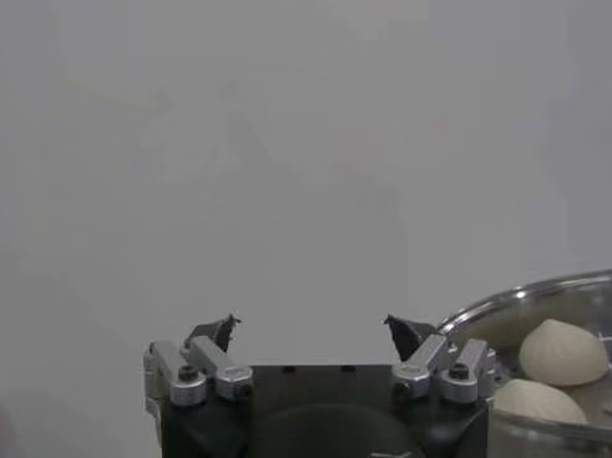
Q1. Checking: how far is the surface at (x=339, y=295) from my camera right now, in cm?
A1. Depth: 64.6 cm.

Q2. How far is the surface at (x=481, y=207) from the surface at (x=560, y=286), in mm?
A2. Just about 216 mm.

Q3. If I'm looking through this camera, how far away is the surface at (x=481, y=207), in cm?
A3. Around 65.6 cm.

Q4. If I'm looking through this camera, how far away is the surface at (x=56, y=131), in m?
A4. The camera is 0.591 m from the surface at (x=56, y=131).

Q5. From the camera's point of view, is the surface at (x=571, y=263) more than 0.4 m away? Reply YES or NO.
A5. YES

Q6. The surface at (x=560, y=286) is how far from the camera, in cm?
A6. Somewhere near 46.4 cm.

